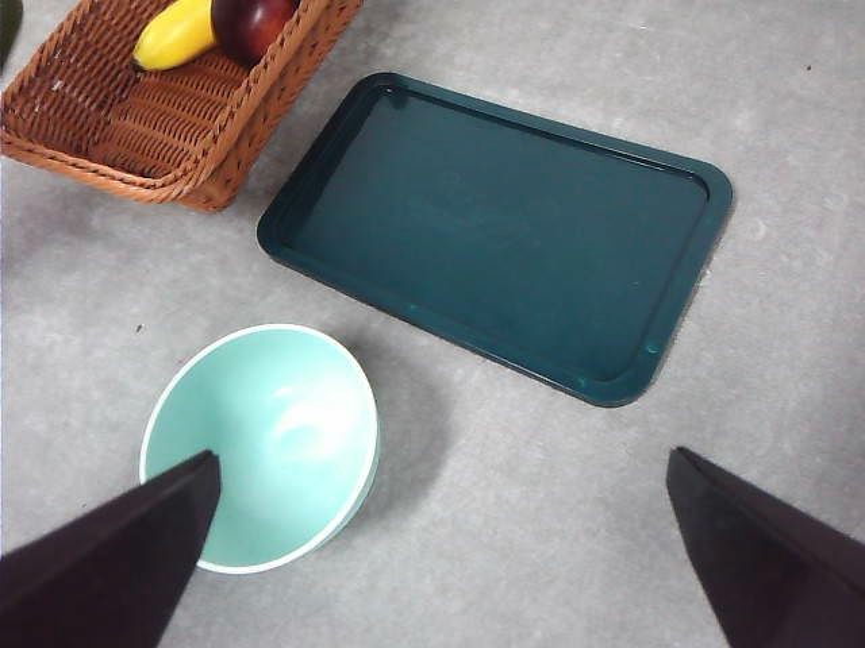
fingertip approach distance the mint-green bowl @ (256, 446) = 19.1 cm
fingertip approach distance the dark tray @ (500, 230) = 26.6 cm
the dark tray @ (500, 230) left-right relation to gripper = right
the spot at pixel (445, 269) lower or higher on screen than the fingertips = higher
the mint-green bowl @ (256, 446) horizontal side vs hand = left
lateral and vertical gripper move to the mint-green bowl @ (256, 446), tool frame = left by 10.6 cm / down by 11.7 cm
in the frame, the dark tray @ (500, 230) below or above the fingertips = above
